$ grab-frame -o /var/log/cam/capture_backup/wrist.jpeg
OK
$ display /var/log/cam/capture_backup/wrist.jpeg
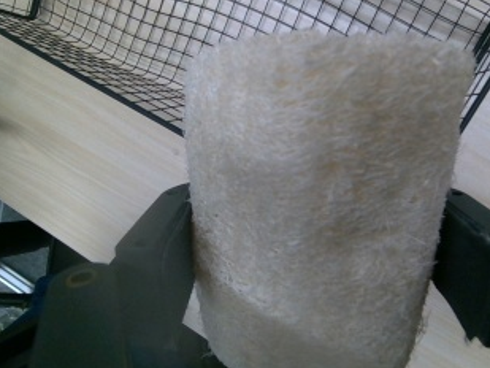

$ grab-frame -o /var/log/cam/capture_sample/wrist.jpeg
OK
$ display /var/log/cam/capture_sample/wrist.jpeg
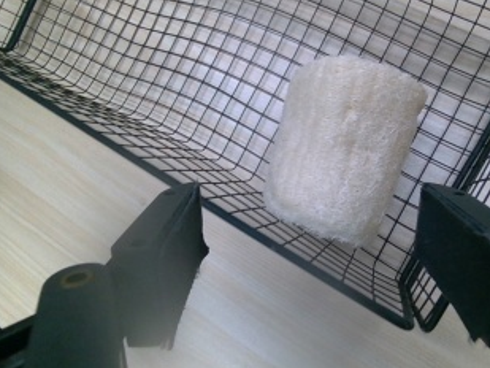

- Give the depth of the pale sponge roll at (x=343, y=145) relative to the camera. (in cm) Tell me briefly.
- Roughly 14.0 cm from the viewpoint.
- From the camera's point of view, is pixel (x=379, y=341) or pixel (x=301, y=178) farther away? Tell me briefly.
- Pixel (x=379, y=341) is farther.
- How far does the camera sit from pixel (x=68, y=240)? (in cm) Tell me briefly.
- It's 27.8 cm away.
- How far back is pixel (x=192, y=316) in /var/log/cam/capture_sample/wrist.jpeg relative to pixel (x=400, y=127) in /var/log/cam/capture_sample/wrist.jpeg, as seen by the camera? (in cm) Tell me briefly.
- 9.1 cm more distance.
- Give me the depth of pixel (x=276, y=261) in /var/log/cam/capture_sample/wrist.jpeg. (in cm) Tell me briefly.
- That's 21.3 cm.
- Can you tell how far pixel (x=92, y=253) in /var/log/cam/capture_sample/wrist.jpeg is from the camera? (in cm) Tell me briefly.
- It's about 26.8 cm away.
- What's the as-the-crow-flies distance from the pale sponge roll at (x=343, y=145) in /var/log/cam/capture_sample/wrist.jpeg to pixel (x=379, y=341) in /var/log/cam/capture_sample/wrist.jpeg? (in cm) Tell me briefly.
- Looks like 11.9 cm.
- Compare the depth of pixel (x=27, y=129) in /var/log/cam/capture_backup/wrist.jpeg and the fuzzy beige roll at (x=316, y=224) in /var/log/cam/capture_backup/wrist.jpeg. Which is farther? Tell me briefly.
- Pixel (x=27, y=129) in /var/log/cam/capture_backup/wrist.jpeg is the farther one.
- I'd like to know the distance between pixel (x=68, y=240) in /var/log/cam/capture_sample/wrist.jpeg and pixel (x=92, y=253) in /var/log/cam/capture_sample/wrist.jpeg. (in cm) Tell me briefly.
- It's about 2.5 cm.
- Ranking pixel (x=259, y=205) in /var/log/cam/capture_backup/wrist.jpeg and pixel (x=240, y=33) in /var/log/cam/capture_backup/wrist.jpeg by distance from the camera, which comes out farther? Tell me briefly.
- Pixel (x=240, y=33) in /var/log/cam/capture_backup/wrist.jpeg sits farther back.
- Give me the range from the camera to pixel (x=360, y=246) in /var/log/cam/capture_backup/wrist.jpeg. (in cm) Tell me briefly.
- Around 6.4 cm.
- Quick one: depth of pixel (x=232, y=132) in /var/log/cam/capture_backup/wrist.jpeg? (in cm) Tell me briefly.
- Roughly 6.3 cm from the viewpoint.
